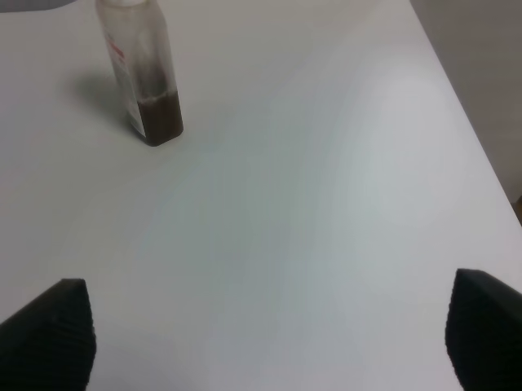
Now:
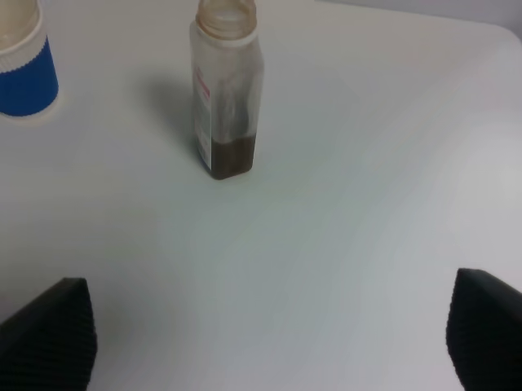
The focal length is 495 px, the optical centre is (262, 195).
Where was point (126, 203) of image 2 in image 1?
[73, 180]
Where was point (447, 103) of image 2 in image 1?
[348, 49]
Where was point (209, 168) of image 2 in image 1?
[143, 136]
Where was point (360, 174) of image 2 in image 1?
[282, 119]
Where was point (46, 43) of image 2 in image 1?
out of view
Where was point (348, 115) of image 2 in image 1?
[263, 74]
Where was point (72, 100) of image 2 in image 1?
[8, 107]
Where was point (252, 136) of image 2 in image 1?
[174, 94]
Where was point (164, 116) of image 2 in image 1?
[95, 105]
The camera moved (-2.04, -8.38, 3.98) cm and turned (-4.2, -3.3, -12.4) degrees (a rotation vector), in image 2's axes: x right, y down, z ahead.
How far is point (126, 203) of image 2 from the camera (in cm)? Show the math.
In image 1: (73, 180)
Lens distortion: small
Without the rotation = (73, 180) rotated by (4.2, 3.3, 12.4) degrees = (115, 108)
Shift in y = 108 - 203 = -95 px
Pixels from centre = 108 - 195 = -87 px
Depth = (focal length * move down - pixels from centre * move ahead) / shift = (495 * (-8.38) - (-87) * 3.98) / (-95) = (-4148.1 - (-346.26)) / (-95) = -3801.84 / (-95) = 40.0 cm
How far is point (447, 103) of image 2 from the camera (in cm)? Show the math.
In image 1: (348, 49)
Lens distortion: small
Without the rotation = (348, 49) rotated by (4.2, 3.3, 12.4) degrees = (415, 33)
Shift in y = 33 - 103 = -70 px
Pixels from centre = 33 - 195 = -162 px
Depth = (focal length * move down - pixels from centre * move ahead) / shift = (495 * (-8.38) - (-162) * 3.98) / (-70) = (-4148.1 - (-644.76)) / (-70) = -3503.34 / (-70) = 50.0 cm
